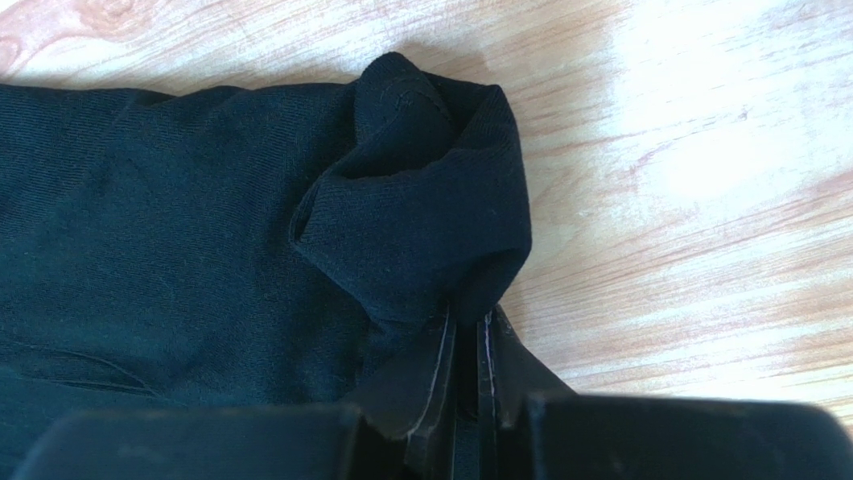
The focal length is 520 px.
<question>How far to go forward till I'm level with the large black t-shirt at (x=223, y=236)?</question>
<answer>0.8 in</answer>
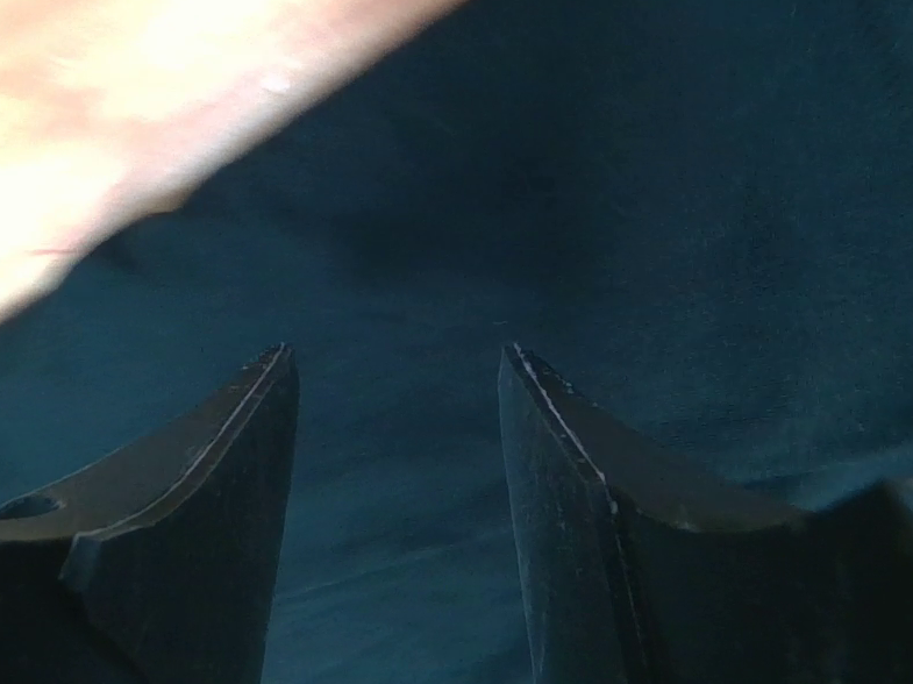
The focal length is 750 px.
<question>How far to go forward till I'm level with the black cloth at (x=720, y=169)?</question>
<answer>1.5 in</answer>
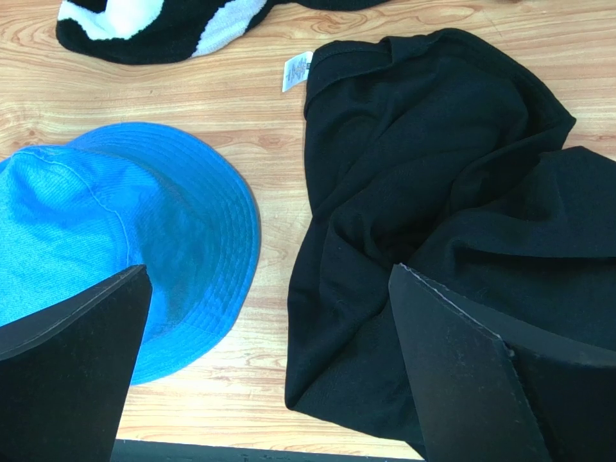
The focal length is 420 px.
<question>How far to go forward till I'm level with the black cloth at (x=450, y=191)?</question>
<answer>4.6 in</answer>
